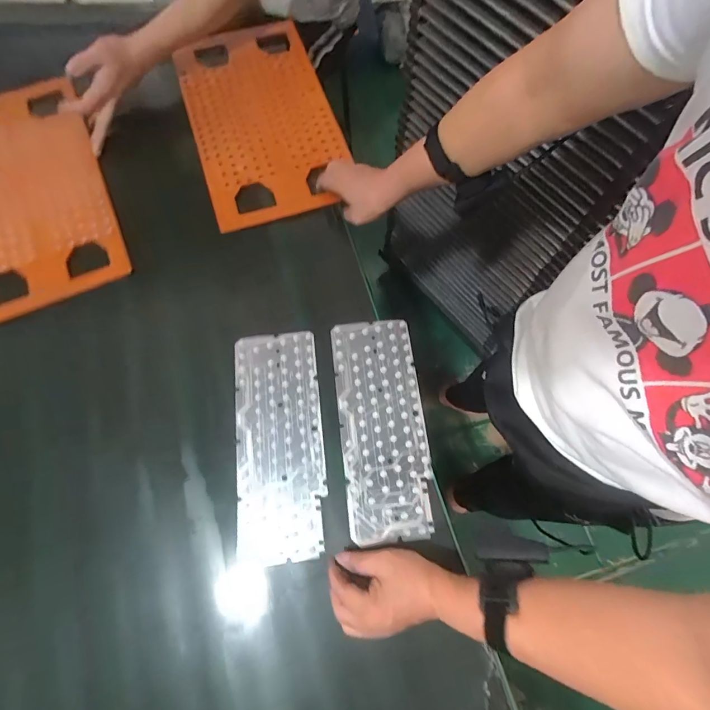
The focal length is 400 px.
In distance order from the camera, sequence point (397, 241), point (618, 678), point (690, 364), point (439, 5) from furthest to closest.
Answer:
point (397, 241) → point (439, 5) → point (618, 678) → point (690, 364)

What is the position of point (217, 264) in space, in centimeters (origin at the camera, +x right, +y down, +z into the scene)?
(-23.9, -15.9, 69.4)

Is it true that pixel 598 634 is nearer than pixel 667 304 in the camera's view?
No

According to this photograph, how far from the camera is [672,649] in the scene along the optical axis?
26.4 centimetres

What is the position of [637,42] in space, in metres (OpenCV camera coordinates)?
(0.183, -0.202, 0.258)

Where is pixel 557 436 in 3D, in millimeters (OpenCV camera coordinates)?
(216, 87, 424)

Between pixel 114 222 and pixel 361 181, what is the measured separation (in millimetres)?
383

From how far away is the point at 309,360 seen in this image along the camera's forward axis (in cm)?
54.9

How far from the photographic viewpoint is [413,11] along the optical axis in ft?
2.200

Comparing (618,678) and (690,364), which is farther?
(618,678)

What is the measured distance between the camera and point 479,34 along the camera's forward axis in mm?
609

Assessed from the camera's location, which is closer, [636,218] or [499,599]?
[636,218]

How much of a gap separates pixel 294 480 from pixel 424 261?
2.604 feet

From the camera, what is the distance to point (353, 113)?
1582 millimetres

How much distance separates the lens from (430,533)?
1.558ft

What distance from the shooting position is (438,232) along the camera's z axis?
1.006 m

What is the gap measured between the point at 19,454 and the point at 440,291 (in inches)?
39.69

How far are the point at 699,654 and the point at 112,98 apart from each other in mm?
934

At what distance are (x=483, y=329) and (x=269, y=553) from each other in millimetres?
884

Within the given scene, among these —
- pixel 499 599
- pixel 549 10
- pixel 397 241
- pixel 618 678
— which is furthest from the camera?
pixel 397 241

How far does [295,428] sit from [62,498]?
46.7 centimetres

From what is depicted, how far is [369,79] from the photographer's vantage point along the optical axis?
1.510m

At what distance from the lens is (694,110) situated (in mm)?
230
